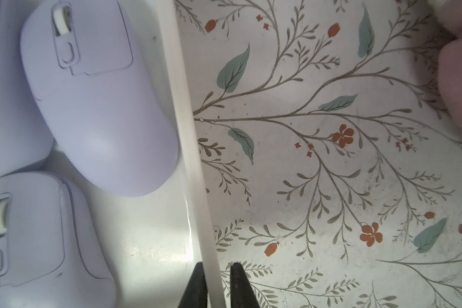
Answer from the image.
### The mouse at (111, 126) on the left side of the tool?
Yes.

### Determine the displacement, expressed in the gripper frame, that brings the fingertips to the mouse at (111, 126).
Left by 0.056 m, then up by 0.062 m, then forward by 0.032 m.

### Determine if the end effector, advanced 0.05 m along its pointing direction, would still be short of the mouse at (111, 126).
No.

